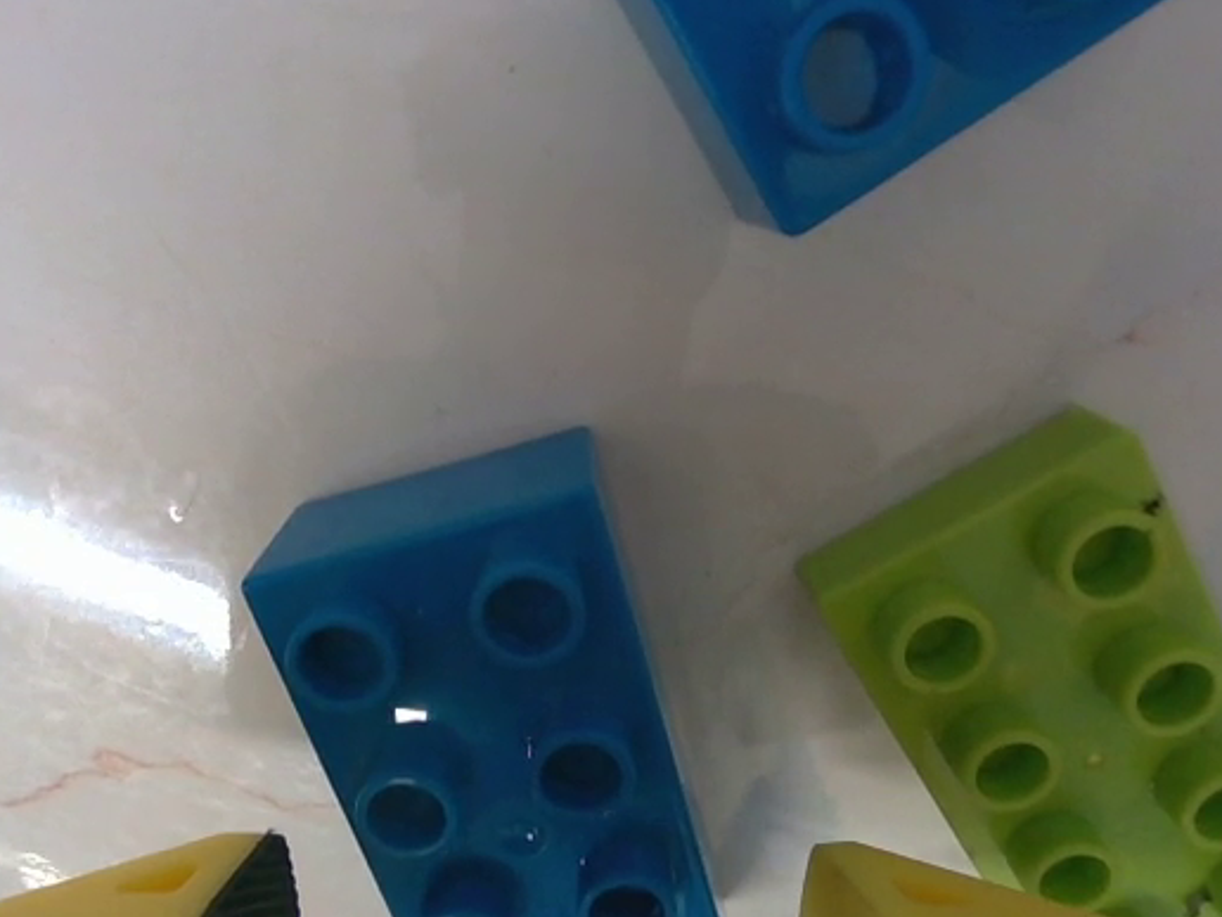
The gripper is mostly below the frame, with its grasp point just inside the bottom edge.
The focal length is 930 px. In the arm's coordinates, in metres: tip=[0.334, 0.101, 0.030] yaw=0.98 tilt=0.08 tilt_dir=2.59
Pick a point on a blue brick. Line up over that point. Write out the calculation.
Blue brick: pixel (503, 821)
Going straight down, the gripper lands at: (546, 880)
Offset right in the picture ≈ -0.004 m
Offset up in the picture ≈ 0.010 m
Picture right, in the arm's axes = (cos(yaw), sin(yaw)) = (cos(0.98), sin(0.98)) = (0.557, 0.830)
Picture up, in the arm's axes = (-sin(yaw), cos(yaw)) = (-0.830, 0.557)
Move = offset right × picture right + offset up × picture up = -0.004 × (0.557, 0.830) + 0.010 × (-0.830, 0.557) = (-0.011, 0.002) m
New position = tip + move = (0.334, 0.101) + (-0.011, 0.002) = (0.323, 0.103) m
Length of the move = √((-0.011)² + 0.002²) = 0.011 m
Already lined up (within 0.02 m)? 0.011 < 0.02, so yes
